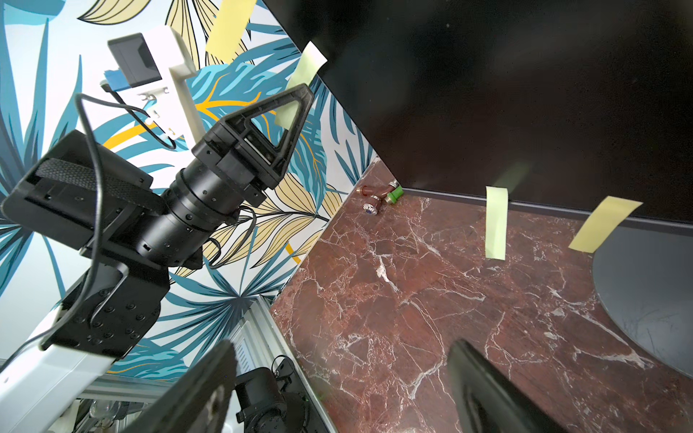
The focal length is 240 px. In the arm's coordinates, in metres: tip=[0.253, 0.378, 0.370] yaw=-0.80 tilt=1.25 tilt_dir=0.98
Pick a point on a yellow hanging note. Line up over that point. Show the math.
Yellow hanging note: pixel (603, 224)
Going straight down, the gripper lands at: (488, 416)
Gap right in the picture ~ 0.160 m
Gap up in the picture ~ 0.111 m
Picture right, in the arm's axes = (cos(yaw), sin(yaw)) = (cos(-0.80), sin(-0.80)) = (0.697, -0.717)
Picture up, in the arm's axes = (-sin(yaw), cos(yaw)) = (0.717, 0.697)
Move = gap right * picture right + gap up * picture up = 0.160 * (0.697, -0.717) + 0.111 * (0.717, 0.697) = (0.191, -0.037) m
New position = tip + move = (0.253, 0.378) + (0.191, -0.037) = (0.444, 0.341) m
Length of the move = sqrt(0.191**2 + (-0.037)**2) = 0.195 m
Lined up already (within 0.02 m)? 0.195 >= 0.02, so no
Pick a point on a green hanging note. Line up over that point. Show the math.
Green hanging note: pixel (495, 224)
Going straight down, the gripper lands at: (488, 416)
Gap right in the picture ~ 0.084 m
Gap up in the picture ~ 0.138 m
Picture right, in the arm's axes = (cos(yaw), sin(yaw)) = (cos(-0.80), sin(-0.80)) = (0.697, -0.717)
Picture up, in the arm's axes = (-sin(yaw), cos(yaw)) = (0.717, 0.697)
Move = gap right * picture right + gap up * picture up = 0.084 * (0.697, -0.717) + 0.138 * (0.717, 0.697) = (0.157, 0.036) m
New position = tip + move = (0.253, 0.378) + (0.157, 0.036) = (0.410, 0.414) m
Length of the move = sqrt(0.157**2 + 0.036**2) = 0.161 m
Lined up already (within 0.02 m)? 0.161 >= 0.02, so no
